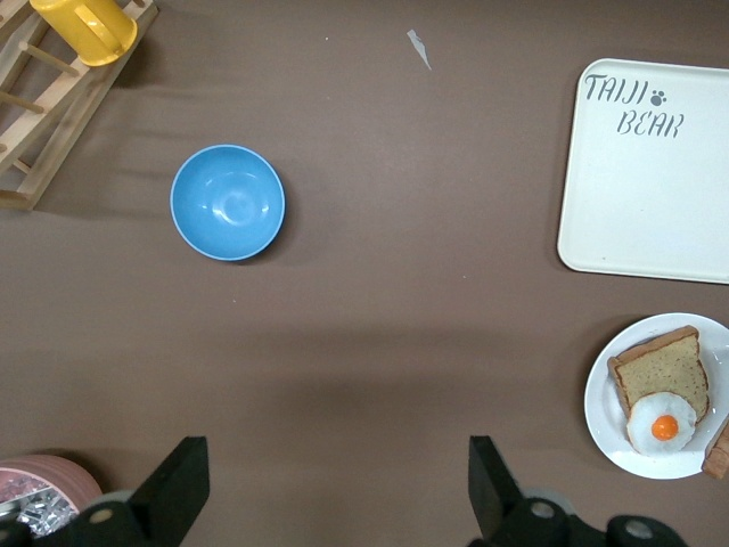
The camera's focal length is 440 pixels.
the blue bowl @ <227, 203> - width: 137 mm
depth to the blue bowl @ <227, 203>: 564 mm
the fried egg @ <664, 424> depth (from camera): 557 mm
